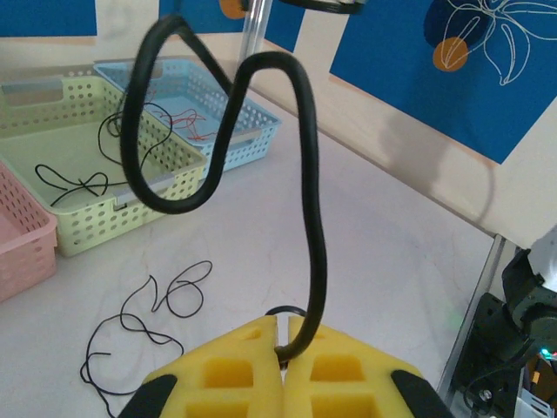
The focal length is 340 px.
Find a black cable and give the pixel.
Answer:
[313, 219]

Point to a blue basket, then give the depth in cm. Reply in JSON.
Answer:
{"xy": [253, 114], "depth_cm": 66.6}

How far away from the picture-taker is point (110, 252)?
1.379 feet

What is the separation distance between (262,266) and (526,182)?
531 mm

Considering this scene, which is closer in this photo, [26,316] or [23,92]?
[26,316]

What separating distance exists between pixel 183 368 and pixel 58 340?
34.3cm

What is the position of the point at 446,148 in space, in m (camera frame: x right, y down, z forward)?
(0.346, -0.124, 0.701)

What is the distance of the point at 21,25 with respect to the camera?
50.8cm

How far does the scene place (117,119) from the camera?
1.927 ft

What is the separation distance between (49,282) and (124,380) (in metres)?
0.143

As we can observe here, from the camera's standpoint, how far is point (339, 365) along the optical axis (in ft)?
0.235

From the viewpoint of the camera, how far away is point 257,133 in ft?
1.931

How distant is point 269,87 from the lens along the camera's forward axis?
91.9cm

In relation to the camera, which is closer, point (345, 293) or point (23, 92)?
point (345, 293)

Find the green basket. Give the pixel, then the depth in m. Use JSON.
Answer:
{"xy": [88, 222], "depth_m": 0.379}

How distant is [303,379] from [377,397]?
13mm

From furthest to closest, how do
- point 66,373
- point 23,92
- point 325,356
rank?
point 23,92 → point 66,373 → point 325,356

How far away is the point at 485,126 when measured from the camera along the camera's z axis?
64.6cm

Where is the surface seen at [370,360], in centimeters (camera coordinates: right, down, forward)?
(1.8, 3.0, 6.8)

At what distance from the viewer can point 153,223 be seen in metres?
0.475
